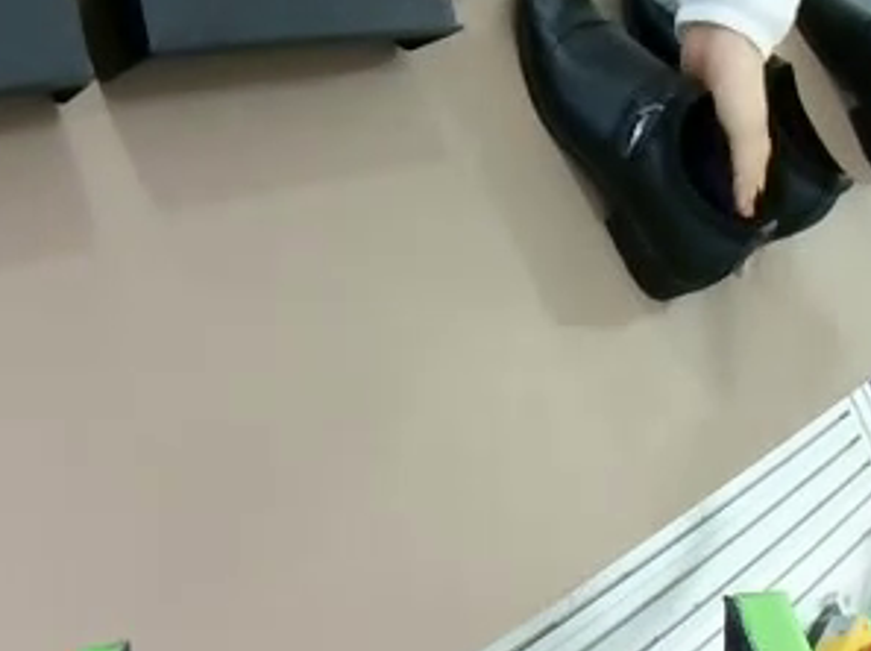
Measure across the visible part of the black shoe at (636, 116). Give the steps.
Physical size ≈ 10.3 cm
Edge pixels: (569, 156), (693, 83)
Size in the image = √((693 − 569)² + (156 − 83)²) = 144 px
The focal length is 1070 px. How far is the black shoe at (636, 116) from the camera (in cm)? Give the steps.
Depth = focal length × physical size ÷ size in the image = 1070 × 10.3 ÷ 144 = 76.5 cm
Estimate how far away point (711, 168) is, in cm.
73.1
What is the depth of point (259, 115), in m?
0.615
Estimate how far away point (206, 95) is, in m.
0.599
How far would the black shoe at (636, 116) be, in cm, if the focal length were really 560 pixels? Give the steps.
Depth = focal length × physical size ÷ size in the image = 560 × 10.3 ÷ 144 = 40.1 cm
